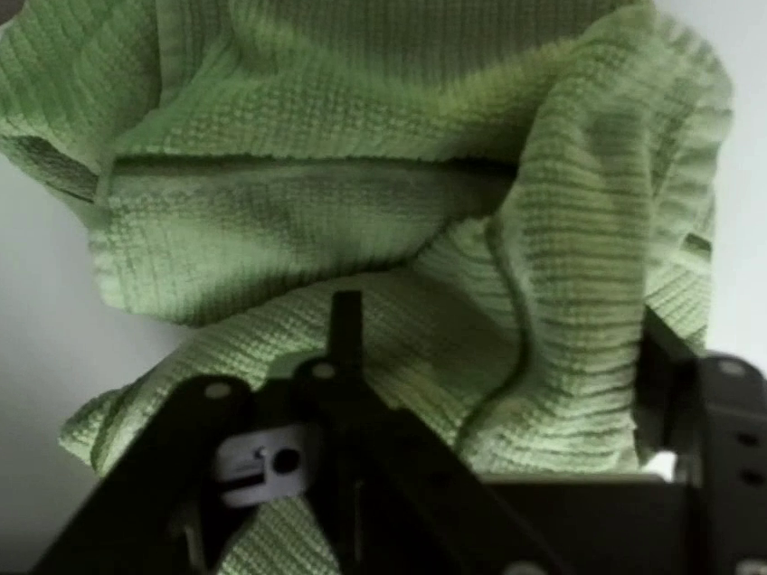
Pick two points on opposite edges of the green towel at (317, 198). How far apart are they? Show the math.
True size ≈ 18.5 cm
Edge pixels: (63, 198), (711, 198)
Apparent size = 711 − 63 = 648 px
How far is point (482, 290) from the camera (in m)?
0.153
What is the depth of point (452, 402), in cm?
14.1
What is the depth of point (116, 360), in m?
0.231
